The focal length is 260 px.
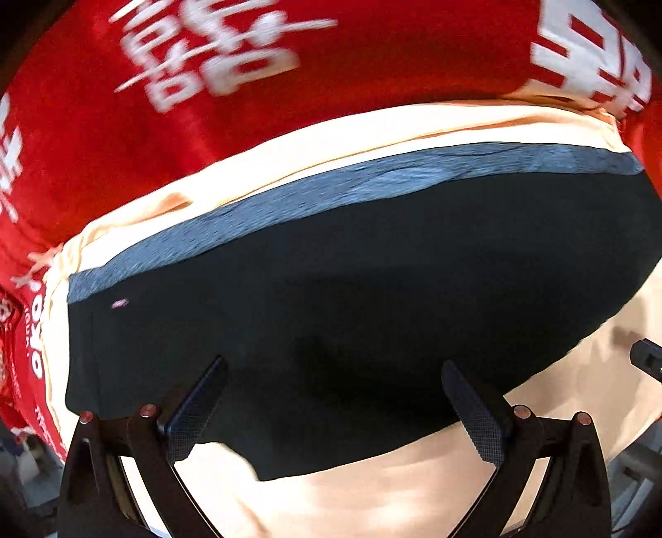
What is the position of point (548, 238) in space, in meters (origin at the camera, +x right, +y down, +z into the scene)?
(0.180, -0.036, 0.153)

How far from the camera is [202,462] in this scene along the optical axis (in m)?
0.166

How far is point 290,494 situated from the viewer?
15.3 centimetres

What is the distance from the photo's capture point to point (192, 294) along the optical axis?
7.80 inches

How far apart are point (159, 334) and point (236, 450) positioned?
12.6 centimetres

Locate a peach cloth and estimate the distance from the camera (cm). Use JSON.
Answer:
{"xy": [393, 496], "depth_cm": 13.7}

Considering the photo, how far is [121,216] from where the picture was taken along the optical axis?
0.214 meters

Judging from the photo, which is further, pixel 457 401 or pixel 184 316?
pixel 184 316

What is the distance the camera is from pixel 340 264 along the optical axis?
0.593 ft

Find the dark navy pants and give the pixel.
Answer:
(352, 298)

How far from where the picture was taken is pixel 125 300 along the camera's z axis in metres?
0.209

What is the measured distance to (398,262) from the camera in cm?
17.3

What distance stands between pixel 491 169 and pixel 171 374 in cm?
33.3

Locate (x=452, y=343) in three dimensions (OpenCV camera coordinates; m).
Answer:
(0.081, 0.041, 0.154)

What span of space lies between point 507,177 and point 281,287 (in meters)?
0.211

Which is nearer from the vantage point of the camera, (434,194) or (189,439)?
(189,439)

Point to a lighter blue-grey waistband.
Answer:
(331, 190)

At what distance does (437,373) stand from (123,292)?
30.9 cm

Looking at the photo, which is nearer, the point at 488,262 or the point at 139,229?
the point at 488,262

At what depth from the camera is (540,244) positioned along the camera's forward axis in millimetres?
153
